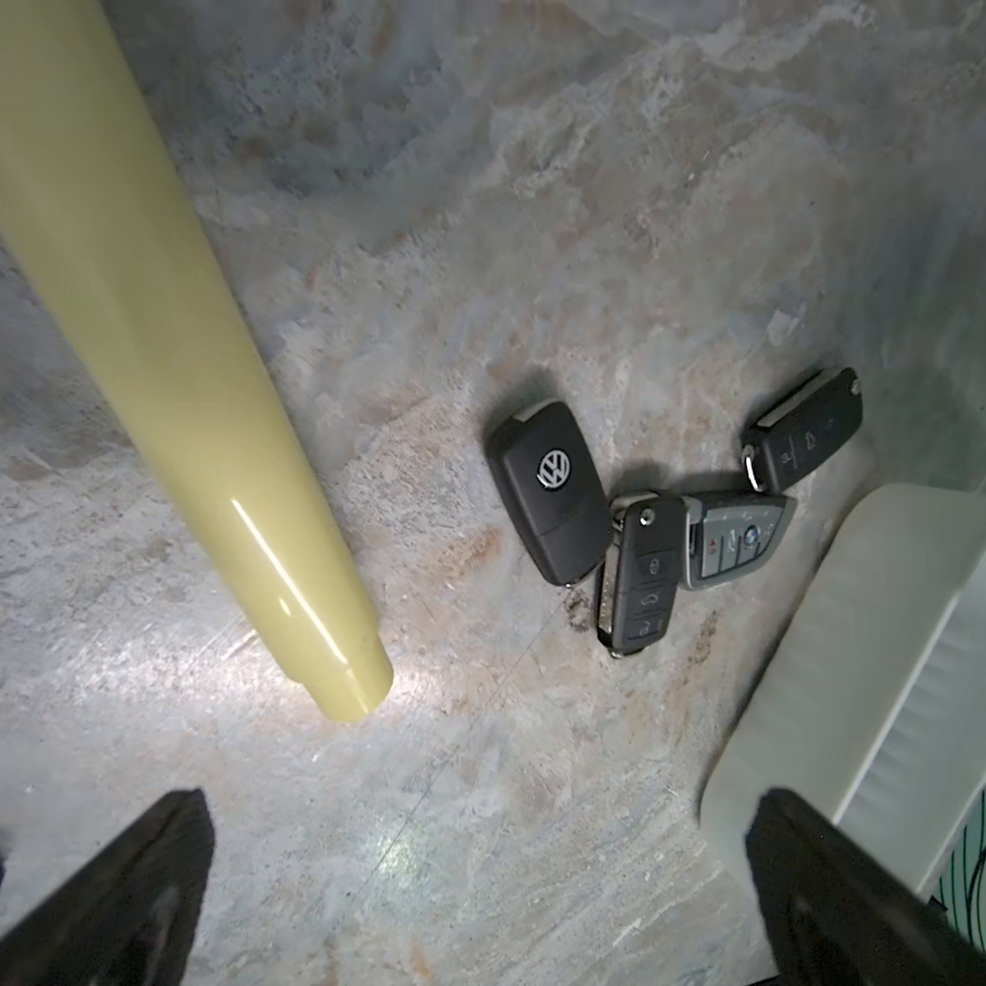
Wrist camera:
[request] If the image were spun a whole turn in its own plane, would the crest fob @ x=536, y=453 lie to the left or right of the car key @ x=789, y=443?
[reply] Left
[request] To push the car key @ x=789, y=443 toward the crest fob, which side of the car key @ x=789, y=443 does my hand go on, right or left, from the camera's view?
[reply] Right
